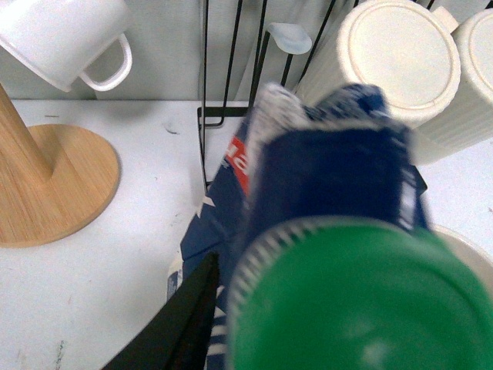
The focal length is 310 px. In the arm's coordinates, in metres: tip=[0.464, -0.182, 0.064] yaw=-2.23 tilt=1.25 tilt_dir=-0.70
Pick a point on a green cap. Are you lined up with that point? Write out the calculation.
Green cap: at (357, 301)
Where the gripper would land if lowered straight down: (273, 254)
Offset right in the image ≈ 0.010 m
Offset up in the image ≈ -0.025 m
Image right, in the arm's axes = (cos(yaw), sin(yaw)) = (cos(-2.23), sin(-2.23)) = (-0.612, -0.790)
Image up, in the arm's axes = (-sin(yaw), cos(yaw)) = (0.790, -0.612)
Move = offset right × image right + offset up × image up = 0.010 × (-0.612, -0.790) + (-0.025) × (0.790, -0.612) = (-0.026, 0.007) m
New position = tip + move = (0.464, -0.182) + (-0.026, 0.007) = (0.438, -0.175) m
Length of the move = √((-0.026)² + 0.007²) = 0.027 m
Lined up (within 0.02 m)? 0.027 ≥ 0.02, so no
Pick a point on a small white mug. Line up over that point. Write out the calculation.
Small white mug: at (65, 34)
Where the gripper would land if lowered straight down: (273, 254)
Offset right in the image ≈ -0.113 m
Offset up in the image ≈ 0.124 m
Image right, in the arm's axes = (cos(yaw), sin(yaw)) = (cos(-2.23), sin(-2.23)) = (-0.612, -0.790)
Image up, in the arm's axes = (-sin(yaw), cos(yaw)) = (0.790, -0.612)
Move = offset right × image right + offset up × image up = -0.113 × (-0.612, -0.790) + 0.124 × (0.790, -0.612) = (0.167, 0.013) m
New position = tip + move = (0.464, -0.182) + (0.167, 0.013) = (0.631, -0.169) m
Length of the move = √(0.167² + 0.013²) = 0.168 m
Lined up already (within 0.02 m)? 0.168 ≥ 0.02, so no
